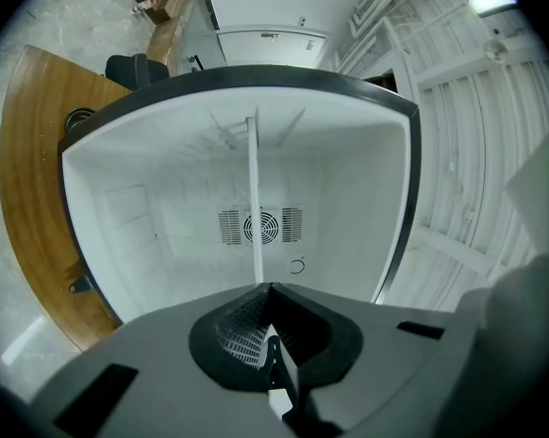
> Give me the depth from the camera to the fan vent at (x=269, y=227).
Somewhere near 33.1 cm.
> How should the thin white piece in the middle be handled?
Grip it gently and avoid bending it.
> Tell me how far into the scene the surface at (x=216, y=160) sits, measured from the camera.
Approximately 27.8 cm.
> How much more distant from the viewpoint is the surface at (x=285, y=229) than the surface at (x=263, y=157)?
5.0 cm, approximately.
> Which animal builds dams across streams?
The beaver
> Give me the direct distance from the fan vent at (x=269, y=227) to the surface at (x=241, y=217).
Looks like 7.0 cm.
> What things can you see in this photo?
A gripper, a white open compartment with a dark rim and vents at the back, a thin white divider, and a wooden surface.
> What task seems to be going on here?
The gripper seems to be reaching into an open compartment, though the exact goal isn't clear.
